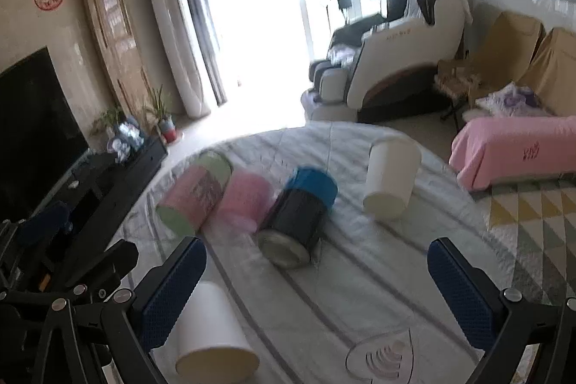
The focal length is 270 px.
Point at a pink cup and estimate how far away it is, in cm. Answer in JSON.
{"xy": [245, 199], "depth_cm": 30.7}
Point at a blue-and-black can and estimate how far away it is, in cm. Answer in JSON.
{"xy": [299, 214], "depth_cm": 26.6}
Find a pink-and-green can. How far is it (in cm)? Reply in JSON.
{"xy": [192, 193], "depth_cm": 32.0}
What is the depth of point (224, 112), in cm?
251.6
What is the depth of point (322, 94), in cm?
173.9
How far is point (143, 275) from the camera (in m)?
0.28
